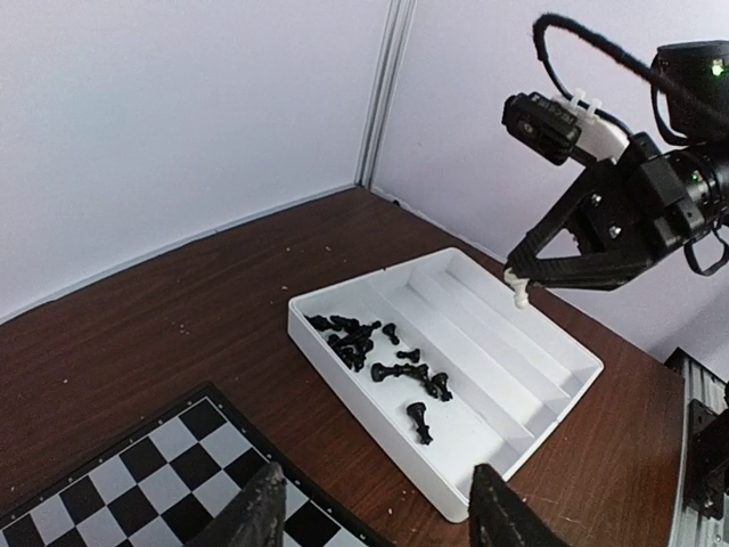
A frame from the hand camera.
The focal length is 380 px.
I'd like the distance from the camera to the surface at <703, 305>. 46.4cm
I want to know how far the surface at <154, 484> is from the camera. 23.1cm
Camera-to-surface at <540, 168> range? 57.3cm
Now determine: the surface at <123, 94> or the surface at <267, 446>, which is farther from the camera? the surface at <123, 94>
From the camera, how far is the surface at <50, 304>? 35.2cm
